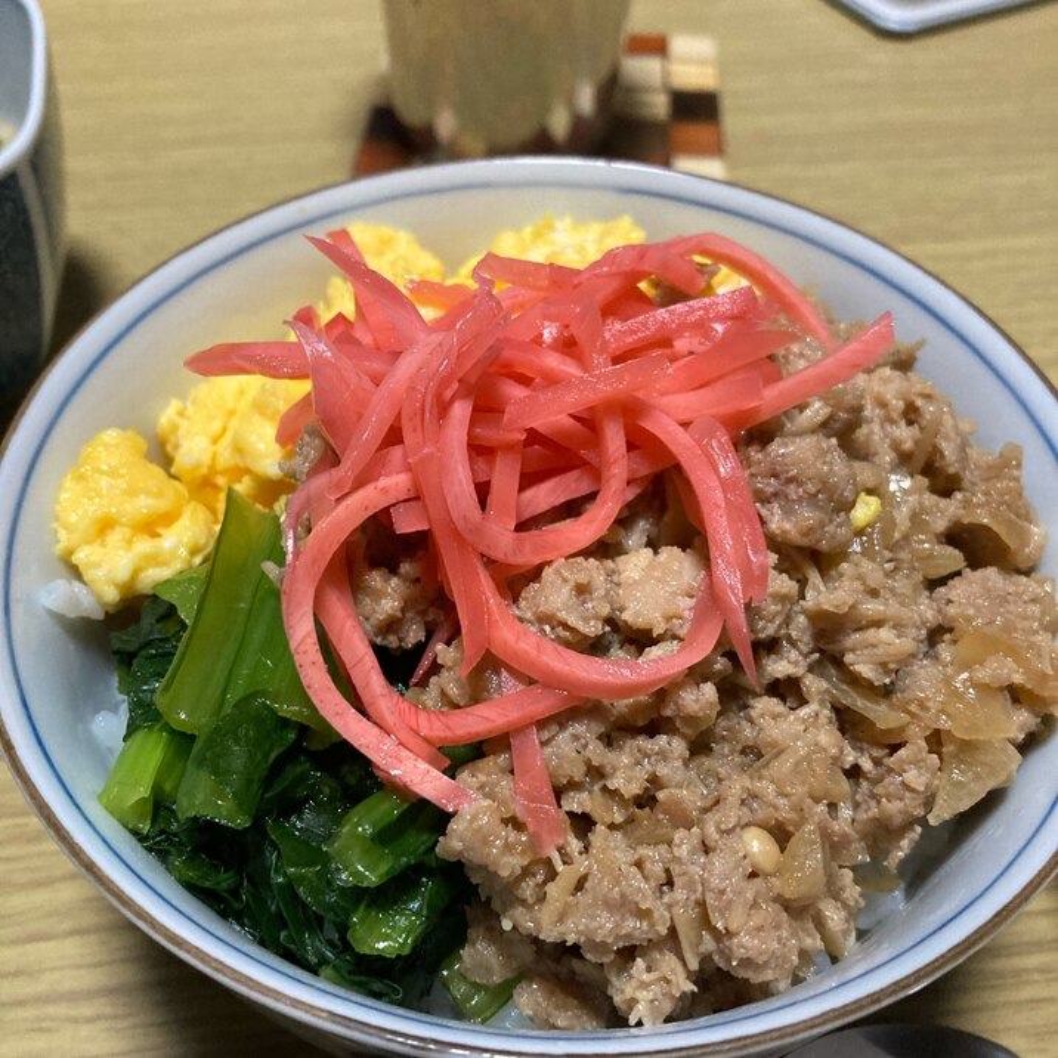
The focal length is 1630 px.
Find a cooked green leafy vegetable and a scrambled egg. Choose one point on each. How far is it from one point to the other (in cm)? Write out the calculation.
Cooked green leafy vegetable: at (272, 786), depth: about 20.0 cm
Scrambled egg: at (238, 429), depth: about 23.4 cm
Difference across the image: about 4.7 cm
Depth difference = 23.4 - 20.0 = 3.4 cm
Distance = sqrt(difference across the image^2 + depth difference^2) = sqrt(4.7^2 + 3.4^2) = 5.8 cm
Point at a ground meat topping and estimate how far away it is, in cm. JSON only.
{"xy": [736, 755], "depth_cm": 19.6}
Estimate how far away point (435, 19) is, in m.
0.30
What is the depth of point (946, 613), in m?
0.20
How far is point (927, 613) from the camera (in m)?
0.20
